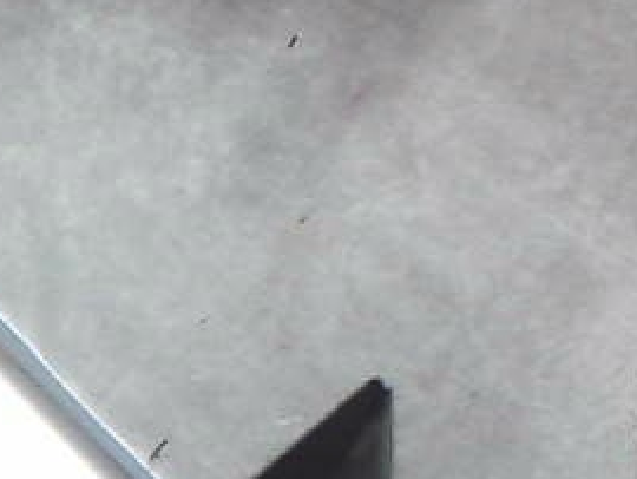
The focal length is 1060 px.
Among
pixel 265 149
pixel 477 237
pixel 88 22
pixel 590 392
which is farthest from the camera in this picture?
pixel 88 22

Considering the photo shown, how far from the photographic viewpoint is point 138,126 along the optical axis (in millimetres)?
445

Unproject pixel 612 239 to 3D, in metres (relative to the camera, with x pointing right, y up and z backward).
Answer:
(0.090, -0.001, -0.322)

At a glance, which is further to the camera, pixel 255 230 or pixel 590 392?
pixel 255 230

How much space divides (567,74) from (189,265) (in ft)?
0.51

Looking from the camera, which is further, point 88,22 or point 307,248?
point 88,22

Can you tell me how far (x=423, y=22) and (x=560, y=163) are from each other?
0.278 ft

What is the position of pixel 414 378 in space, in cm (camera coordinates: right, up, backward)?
(3.0, -4.4, -34.3)

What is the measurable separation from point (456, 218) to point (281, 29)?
0.12 m

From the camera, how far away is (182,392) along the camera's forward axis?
1.278ft

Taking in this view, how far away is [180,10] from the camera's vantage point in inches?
17.96

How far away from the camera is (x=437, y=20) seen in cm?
38.6

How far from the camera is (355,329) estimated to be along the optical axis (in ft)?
1.18

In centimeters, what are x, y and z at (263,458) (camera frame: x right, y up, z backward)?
(-1.7, -7.1, -36.4)

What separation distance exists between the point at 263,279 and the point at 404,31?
0.10m

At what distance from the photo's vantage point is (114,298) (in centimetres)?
42.0

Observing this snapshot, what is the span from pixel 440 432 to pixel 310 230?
0.298ft

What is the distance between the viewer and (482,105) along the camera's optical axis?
14.30 inches

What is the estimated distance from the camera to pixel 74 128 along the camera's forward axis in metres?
0.46

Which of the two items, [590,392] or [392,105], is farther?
[392,105]

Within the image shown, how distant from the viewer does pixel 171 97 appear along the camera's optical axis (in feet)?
1.45

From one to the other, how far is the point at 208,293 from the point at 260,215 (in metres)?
0.03

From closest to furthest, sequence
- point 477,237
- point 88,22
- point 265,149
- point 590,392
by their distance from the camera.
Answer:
point 590,392 → point 477,237 → point 265,149 → point 88,22
